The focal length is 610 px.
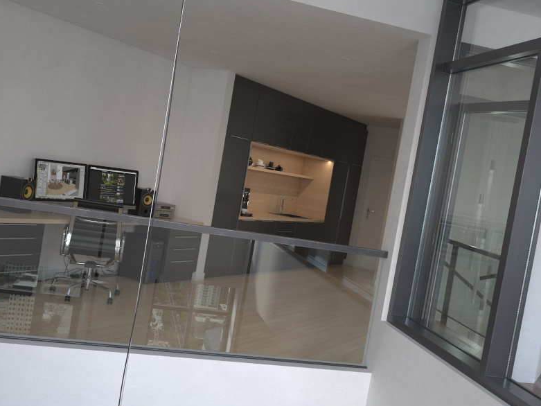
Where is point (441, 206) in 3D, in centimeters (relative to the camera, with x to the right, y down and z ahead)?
(118, 2, 421)

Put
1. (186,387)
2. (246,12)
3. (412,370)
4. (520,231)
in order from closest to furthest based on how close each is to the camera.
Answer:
(520,231), (412,370), (186,387), (246,12)

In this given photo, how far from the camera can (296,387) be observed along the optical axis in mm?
4391

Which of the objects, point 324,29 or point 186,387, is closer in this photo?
point 186,387

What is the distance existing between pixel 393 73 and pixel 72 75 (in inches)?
131

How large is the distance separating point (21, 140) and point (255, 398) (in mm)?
3585

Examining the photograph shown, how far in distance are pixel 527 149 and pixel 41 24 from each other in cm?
488

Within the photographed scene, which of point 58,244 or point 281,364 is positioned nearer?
point 58,244

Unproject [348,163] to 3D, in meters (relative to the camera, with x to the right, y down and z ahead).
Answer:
(1.43, -0.73, 11.16)

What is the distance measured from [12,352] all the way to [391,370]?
249 cm

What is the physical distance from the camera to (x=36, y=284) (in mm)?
4040

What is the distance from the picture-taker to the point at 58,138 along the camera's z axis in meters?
6.52

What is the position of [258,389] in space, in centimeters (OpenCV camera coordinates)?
(-8, 131, 433)

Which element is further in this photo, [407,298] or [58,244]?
[407,298]

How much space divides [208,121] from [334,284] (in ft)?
13.0

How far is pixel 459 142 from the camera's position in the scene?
162 inches

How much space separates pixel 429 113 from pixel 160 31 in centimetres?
294

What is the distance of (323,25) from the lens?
4.65 m

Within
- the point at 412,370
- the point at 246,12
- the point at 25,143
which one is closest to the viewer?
the point at 412,370

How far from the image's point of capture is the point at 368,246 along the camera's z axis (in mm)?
11550

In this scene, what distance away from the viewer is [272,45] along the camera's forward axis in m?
5.73

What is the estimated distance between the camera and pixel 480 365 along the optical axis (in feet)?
10.8

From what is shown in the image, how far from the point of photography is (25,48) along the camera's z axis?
19.8 feet
